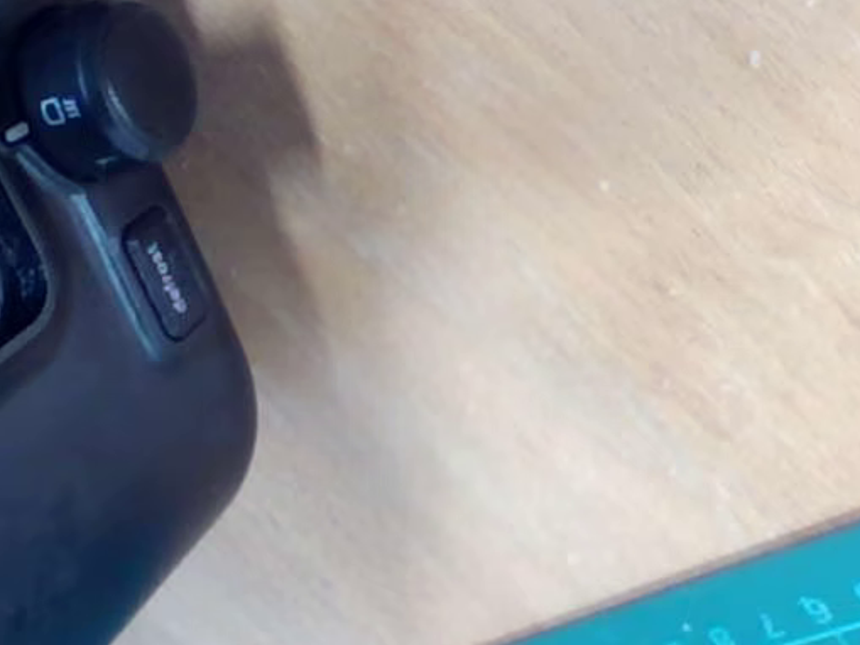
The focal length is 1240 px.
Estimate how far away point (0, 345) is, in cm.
28.8
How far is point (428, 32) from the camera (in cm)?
33.9
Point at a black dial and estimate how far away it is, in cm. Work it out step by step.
Location: (102, 53)
Edge pixels: (19, 91), (195, 91)
Size in the image = 195 - 19 = 176 px
Actual size ≈ 4.3 cm
Depth = focal length × actual size / size in the image = 1240 × 4.3 / 176 = 30.3 cm
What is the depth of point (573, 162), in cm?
33.9
